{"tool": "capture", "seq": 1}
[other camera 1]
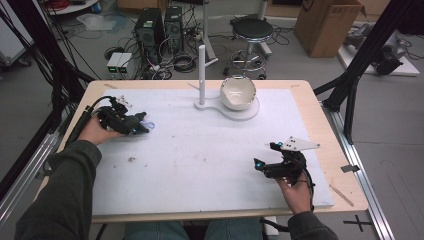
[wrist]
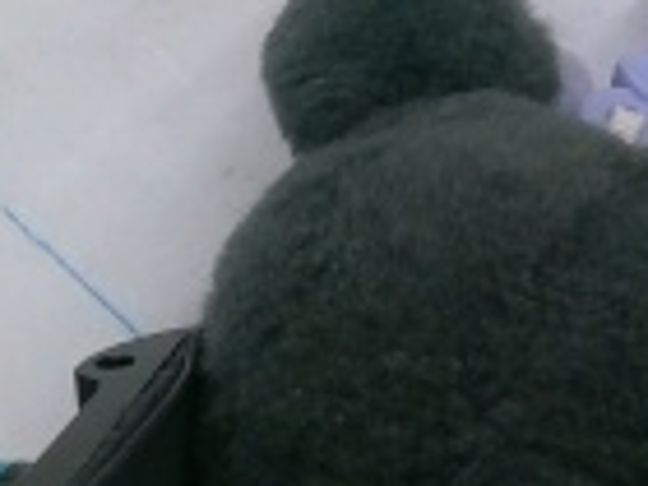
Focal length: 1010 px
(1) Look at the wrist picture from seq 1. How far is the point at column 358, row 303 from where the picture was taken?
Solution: About 3.4 in
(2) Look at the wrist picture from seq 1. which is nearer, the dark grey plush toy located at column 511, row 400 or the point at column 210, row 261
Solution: The dark grey plush toy located at column 511, row 400
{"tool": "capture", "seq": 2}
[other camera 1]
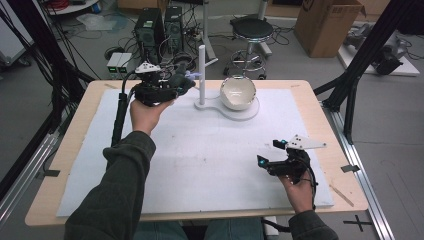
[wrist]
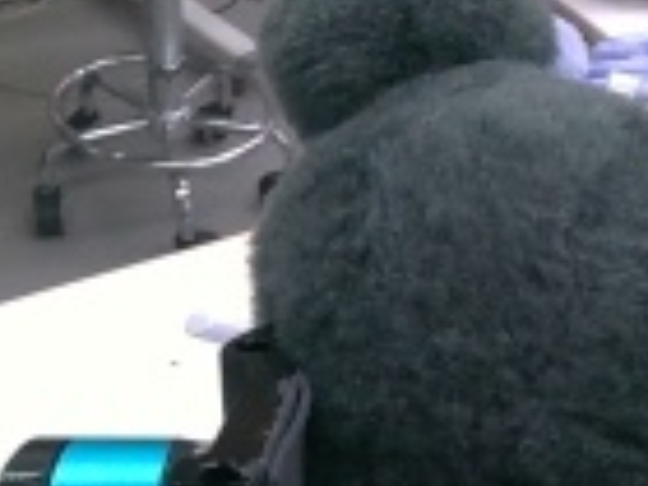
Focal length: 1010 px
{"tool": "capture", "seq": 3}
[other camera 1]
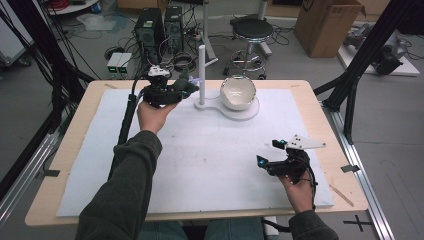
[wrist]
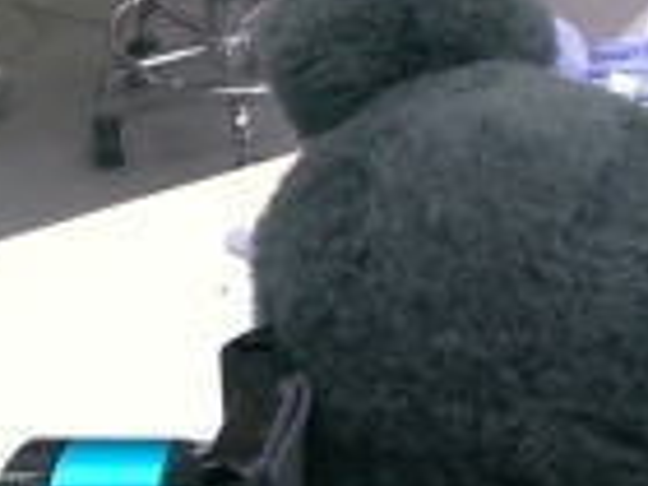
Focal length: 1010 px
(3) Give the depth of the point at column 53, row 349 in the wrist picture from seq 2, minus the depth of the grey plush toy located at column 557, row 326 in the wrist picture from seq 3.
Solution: 12.8 in
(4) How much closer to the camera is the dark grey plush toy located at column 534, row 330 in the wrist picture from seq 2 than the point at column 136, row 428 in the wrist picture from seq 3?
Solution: 9.1 in
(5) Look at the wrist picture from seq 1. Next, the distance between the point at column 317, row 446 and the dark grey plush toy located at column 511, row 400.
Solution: About 0.7 in
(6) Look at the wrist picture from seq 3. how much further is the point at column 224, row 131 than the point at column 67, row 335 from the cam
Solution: About 45.9 in
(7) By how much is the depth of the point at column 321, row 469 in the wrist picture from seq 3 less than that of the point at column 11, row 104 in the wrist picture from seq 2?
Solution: 64.4 in
